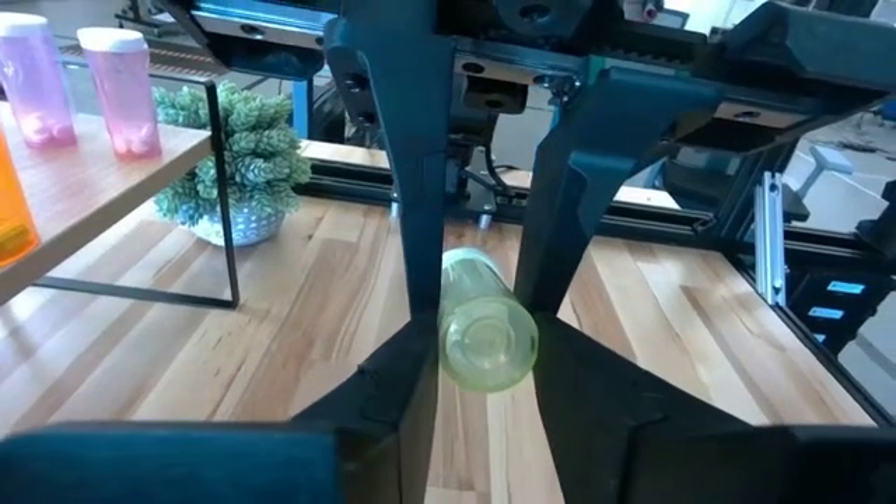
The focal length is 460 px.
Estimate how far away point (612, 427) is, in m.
0.07
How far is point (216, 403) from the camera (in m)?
0.29
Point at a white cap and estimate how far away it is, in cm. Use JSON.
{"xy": [101, 39], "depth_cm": 22.1}
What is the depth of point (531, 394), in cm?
33.8
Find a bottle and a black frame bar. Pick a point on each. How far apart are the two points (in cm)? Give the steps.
Bottle: pixel (486, 324), depth ≈ 10.0 cm
Black frame bar: pixel (79, 287), depth ≈ 36.6 cm
Gap across the image ≈ 31.2 cm
Depth gap = 36.6 - 10.0 = 26.6 cm
Total distance = √(gap across the image² + depth gap²) = √(31.2² + 26.6²) = 41.0 cm
